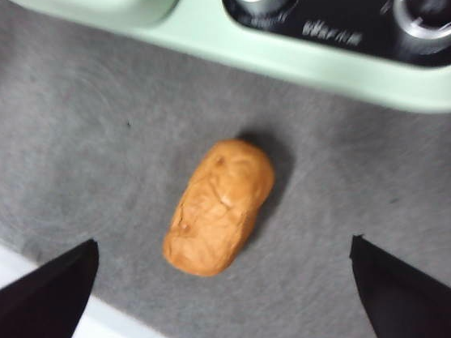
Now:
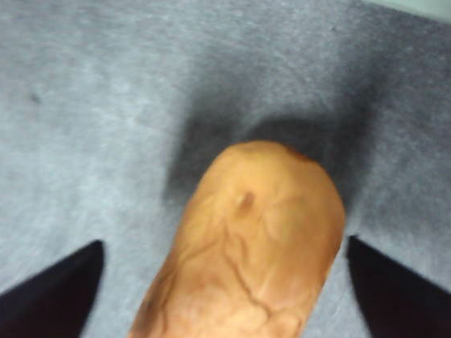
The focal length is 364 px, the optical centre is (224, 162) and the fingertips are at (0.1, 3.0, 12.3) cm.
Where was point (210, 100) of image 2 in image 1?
[214, 124]
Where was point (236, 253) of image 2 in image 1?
[214, 180]
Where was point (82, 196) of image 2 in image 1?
[147, 176]
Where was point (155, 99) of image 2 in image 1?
[188, 124]
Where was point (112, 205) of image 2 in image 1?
[163, 181]
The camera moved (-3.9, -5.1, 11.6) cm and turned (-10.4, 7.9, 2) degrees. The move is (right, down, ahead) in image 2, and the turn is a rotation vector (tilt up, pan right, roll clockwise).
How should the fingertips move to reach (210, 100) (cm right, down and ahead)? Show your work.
In image 1: (214, 124)
Lens distortion: small
Corrected for the turn = (214, 124) rotated by (10.4, -7.9, -2) degrees = (159, 55)
Disparity in x = 159 − 210 = -51 px
Pixels from centre = 159 − 224 = -65 px
Depth = (focal length × move right − pixels from centre × move ahead) ÷ disparity = (364 × (-3.9) − (-65) × 11.6) ÷ (-51) = (-1419.6 − (-754)) ÷ (-51) = -665.6 ÷ (-51) = 13.1 cm
Right of the camera = (x − centre x) × depth ÷ focal length = (210 − 224) × 13.1 ÷ 364 = -0.5 cm
Down from the camera = (y − centre y) × depth ÷ focal length = (100 − 162) × 13.1 ÷ 364 = -2.2 cm
From the fingertips = (right, down, depth) − fingertips = (-0.5, -2.2, 13.1) − (0.1, 3.0, 12.3) = (-0.6, -5.2, 0.8) cm
Between the fingers? no
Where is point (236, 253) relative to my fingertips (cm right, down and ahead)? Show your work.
In image 1: (214, 180)
Lens distortion: small
Corrected for the turn = (214, 180) rotated by (10.4, -7.9, -2) degrees = (162, 115)
Disparity in y = 115 − 253 = -138 px
Pixels from centre = 115 − 162 = -47 px
Depth = (focal length × move down − pixels from centre × move ahead) ÷ disparity = (364 × (-5.1) − (-47) × 11.6) ÷ (-138) = (-1856.4 − (-545.2)) ÷ (-138) = -1311.2 ÷ (-138) = 9.5 cm
Right of the camera = (x − centre x) × depth ÷ focal length = (236 − 224) × 9.5 ÷ 364 = 0.3 cm
Down from the camera = (y − centre y) × depth ÷ focal length = (253 − 162) × 9.5 ÷ 364 = 2.4 cm
From the fingertips = (right, down, depth) − fingertips = (0.3, 2.4, 9.5) − (0.1, 3.0, 12.3) = (0.2, -0.6, -2.8) cm
Between the fingers? maybe
